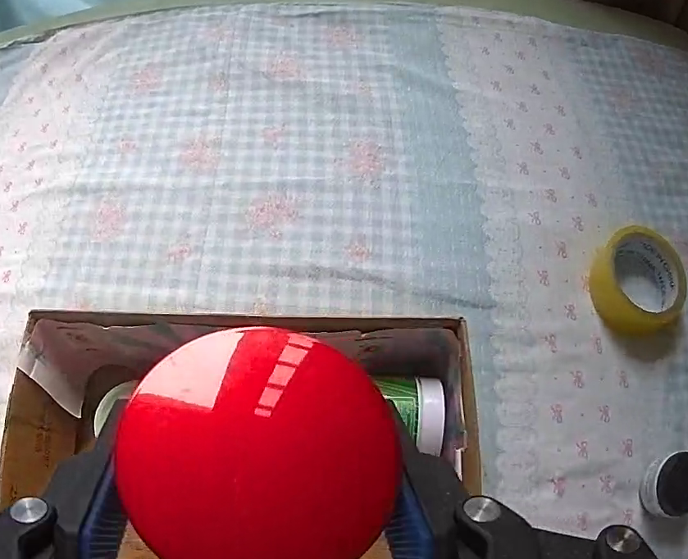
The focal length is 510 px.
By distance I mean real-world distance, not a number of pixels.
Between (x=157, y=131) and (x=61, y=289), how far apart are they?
0.211 metres

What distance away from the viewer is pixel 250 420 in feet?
0.275

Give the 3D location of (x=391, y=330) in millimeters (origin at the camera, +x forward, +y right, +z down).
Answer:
(334, 32, 34)

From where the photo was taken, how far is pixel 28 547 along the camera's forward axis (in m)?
0.057

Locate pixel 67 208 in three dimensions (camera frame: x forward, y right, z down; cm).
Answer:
(48.2, -29.6, -7.9)

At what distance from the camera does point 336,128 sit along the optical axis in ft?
1.705

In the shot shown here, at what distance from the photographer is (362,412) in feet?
0.292

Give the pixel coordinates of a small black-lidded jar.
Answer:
(678, 484)

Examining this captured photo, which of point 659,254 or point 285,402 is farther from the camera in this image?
point 659,254

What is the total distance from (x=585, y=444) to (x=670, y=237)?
247mm

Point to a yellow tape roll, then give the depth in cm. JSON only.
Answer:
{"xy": [640, 281], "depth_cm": 44.2}

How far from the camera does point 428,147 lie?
508 millimetres

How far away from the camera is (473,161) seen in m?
0.499

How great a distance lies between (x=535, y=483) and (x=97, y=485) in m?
0.382

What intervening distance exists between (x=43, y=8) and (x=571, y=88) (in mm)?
1055

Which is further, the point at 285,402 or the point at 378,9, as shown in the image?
the point at 378,9

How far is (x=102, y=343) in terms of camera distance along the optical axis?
13.98 inches

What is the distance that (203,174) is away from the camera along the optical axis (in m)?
0.495
